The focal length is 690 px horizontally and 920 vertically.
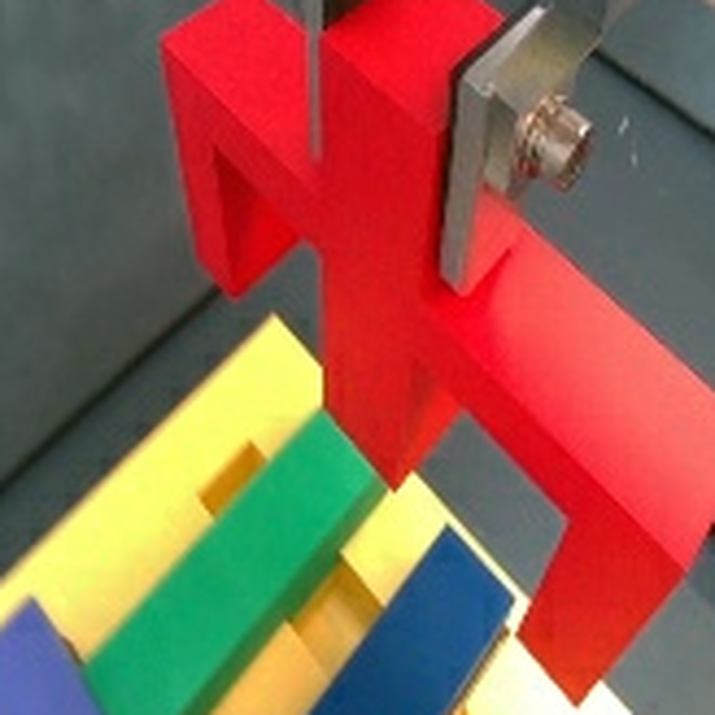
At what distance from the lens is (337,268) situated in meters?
0.163

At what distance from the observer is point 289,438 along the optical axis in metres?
0.339

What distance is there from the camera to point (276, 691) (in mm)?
287

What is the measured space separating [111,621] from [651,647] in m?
0.263

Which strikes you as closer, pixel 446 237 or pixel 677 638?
pixel 446 237

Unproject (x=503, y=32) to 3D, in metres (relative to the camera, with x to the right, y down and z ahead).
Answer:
(0.025, -0.041, 0.114)

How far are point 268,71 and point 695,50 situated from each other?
18.19 inches

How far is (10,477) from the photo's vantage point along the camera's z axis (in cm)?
38.7

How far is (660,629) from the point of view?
1.161ft

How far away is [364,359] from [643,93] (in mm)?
468

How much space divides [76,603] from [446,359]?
0.737 ft

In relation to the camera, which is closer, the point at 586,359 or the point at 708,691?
the point at 586,359

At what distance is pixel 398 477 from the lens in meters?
0.195

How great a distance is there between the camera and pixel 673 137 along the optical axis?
0.524m

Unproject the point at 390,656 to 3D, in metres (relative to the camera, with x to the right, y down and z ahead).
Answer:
(0.013, 0.086, 0.266)

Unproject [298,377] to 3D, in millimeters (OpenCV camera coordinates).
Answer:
(-30, 7, 354)

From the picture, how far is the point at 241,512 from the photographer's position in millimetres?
291

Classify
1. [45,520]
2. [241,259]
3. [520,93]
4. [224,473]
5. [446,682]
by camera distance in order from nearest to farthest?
[520,93]
[241,259]
[446,682]
[224,473]
[45,520]

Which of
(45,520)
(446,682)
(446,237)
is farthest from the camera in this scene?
(45,520)

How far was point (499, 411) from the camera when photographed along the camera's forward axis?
0.140 m

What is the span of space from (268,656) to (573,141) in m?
0.232

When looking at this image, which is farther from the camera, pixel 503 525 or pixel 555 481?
pixel 503 525

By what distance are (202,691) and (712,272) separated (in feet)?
1.275
